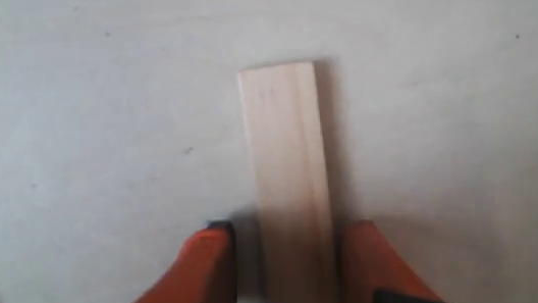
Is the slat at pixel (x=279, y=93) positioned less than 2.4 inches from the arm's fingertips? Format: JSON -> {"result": true}
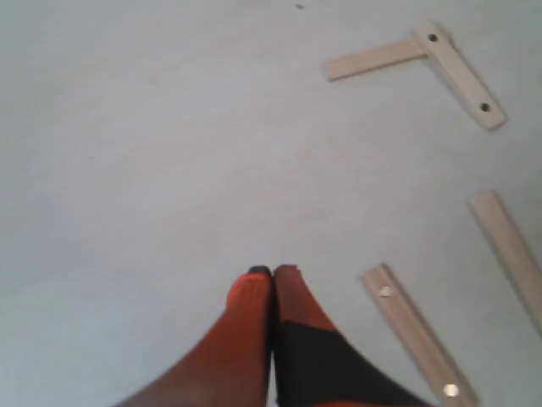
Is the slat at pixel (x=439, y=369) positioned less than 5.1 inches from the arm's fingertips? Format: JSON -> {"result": false}
